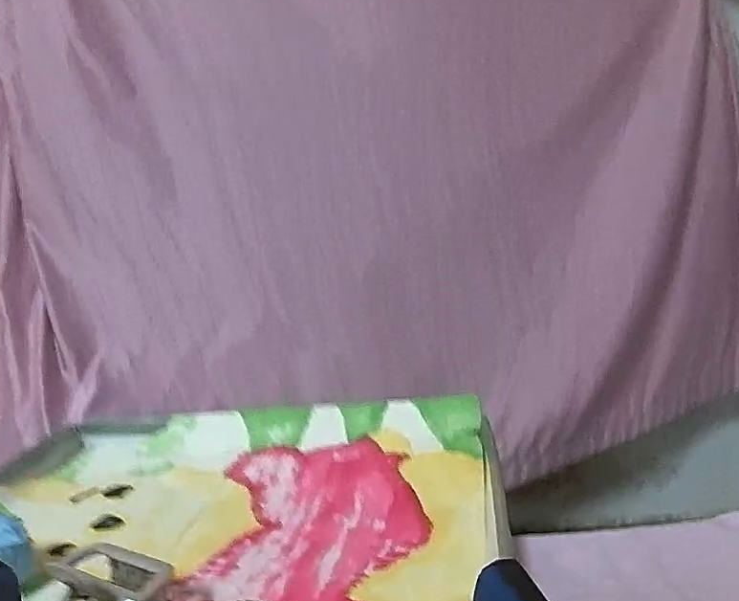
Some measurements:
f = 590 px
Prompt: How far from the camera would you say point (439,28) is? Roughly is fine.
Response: 37 inches

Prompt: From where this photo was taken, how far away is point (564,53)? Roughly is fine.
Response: 37 inches

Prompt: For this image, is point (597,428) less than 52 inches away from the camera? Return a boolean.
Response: true

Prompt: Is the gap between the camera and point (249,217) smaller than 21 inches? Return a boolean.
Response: false

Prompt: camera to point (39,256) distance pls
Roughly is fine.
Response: 37 inches

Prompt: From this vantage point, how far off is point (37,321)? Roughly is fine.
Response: 37 inches

